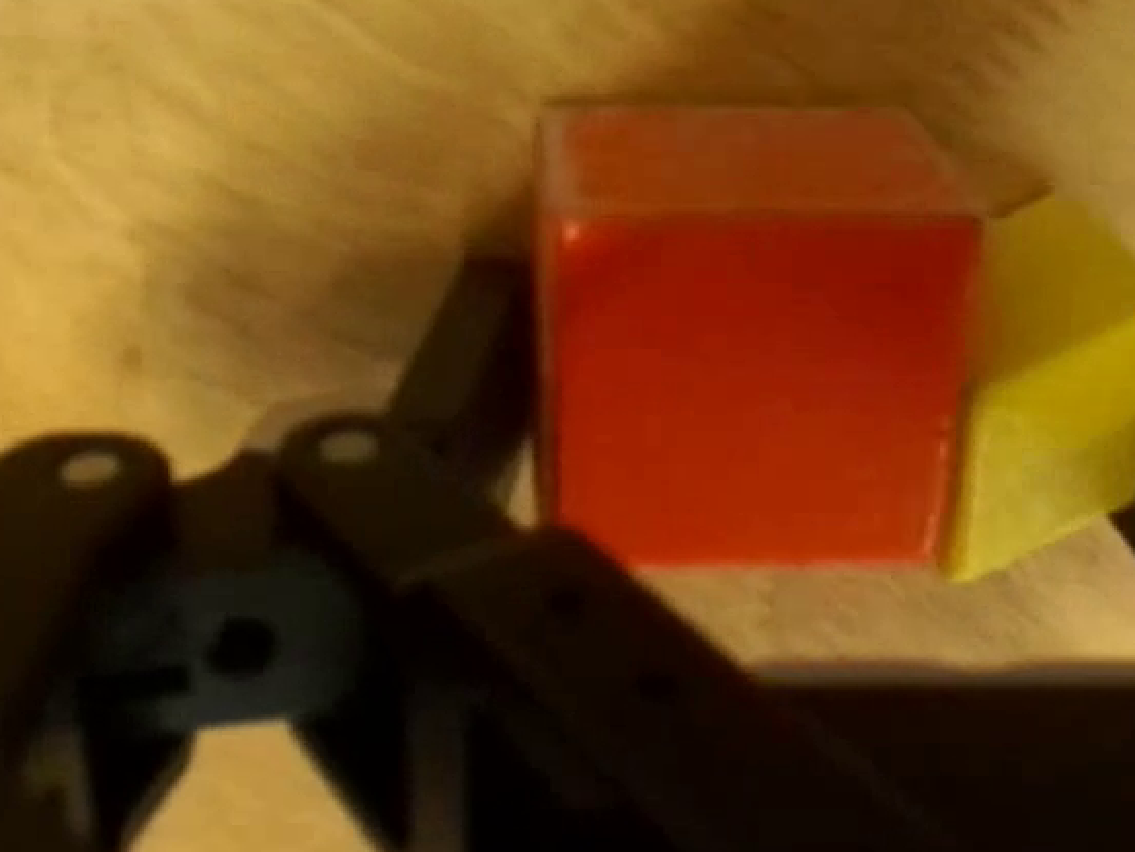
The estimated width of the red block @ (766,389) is 37 millimeters.
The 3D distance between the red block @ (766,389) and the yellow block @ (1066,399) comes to 28 millimeters.
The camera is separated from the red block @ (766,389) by 133 millimeters.
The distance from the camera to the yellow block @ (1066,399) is 137 millimeters.
